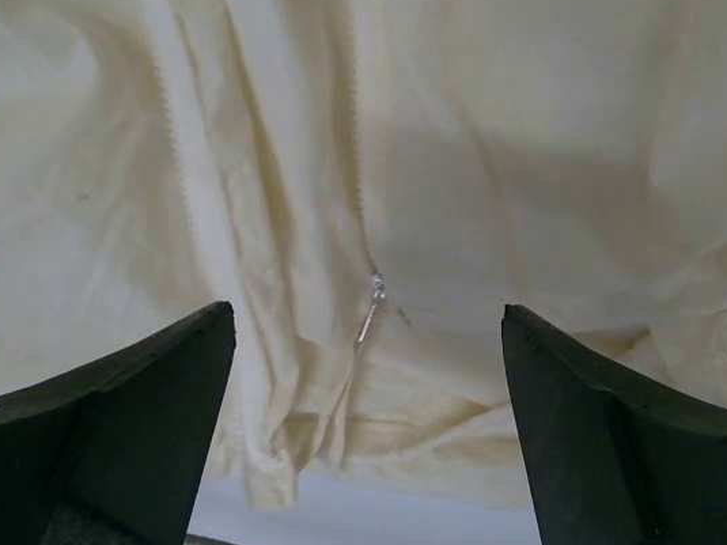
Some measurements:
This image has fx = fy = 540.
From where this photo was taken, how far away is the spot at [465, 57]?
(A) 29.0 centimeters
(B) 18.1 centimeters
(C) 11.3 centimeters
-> (B)
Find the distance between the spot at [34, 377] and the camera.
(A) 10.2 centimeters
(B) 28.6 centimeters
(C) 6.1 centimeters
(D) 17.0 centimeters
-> (B)
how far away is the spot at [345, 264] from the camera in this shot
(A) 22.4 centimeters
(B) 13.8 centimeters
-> (A)
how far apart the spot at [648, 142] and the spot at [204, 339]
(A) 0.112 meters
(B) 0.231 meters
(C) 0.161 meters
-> (C)
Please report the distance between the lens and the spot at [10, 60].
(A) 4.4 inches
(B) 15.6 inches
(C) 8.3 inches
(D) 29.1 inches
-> (C)
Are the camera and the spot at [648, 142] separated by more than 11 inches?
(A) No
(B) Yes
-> (A)
